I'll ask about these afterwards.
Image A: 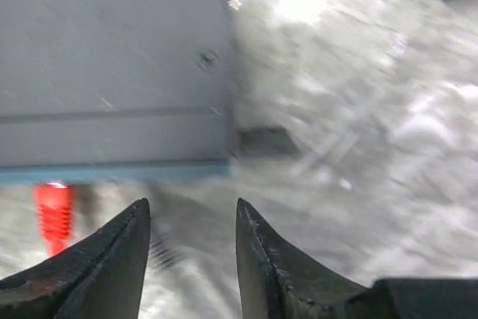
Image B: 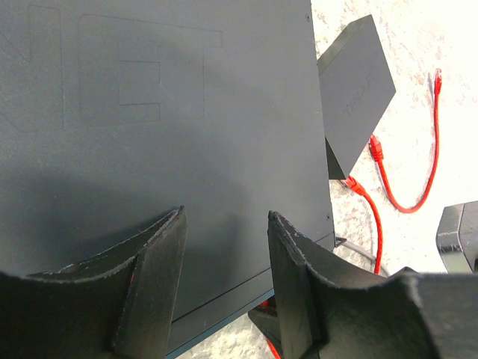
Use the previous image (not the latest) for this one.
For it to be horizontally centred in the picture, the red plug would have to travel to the right.
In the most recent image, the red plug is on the right.
